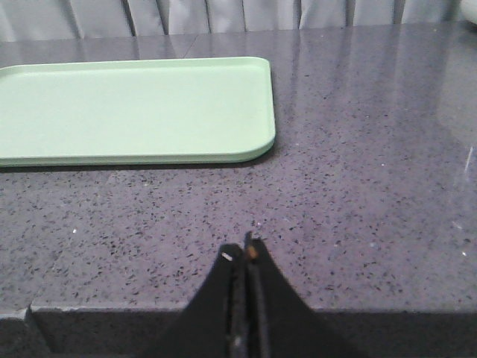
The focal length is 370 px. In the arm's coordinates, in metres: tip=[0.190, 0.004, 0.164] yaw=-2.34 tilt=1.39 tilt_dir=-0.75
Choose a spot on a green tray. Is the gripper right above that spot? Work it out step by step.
Green tray: pixel (196, 110)
Spot straight below the gripper: below the picture
Error right in the picture ≈ -0.050 m
Error up in the picture ≈ 0.273 m
Picture right, in the arm's axes = (cos(yaw), sin(yaw)) = (cos(-2.34), sin(-2.34)) = (-0.696, -0.718)
Picture up, in the arm's axes = (-sin(yaw), cos(yaw)) = (0.718, -0.696)
Move = error right × picture right + error up × picture up = -0.050 × (-0.696, -0.718) + 0.273 × (0.718, -0.696) = (0.231, -0.154) m
Goal = tip + move = (0.190, 0.004) + (0.231, -0.154) = (0.421, -0.150) m
Distance to move = √(0.231² + (-0.154)²) = 0.278 m
Lined up (within 0.02 m)? 0.278 ≥ 0.02, so no
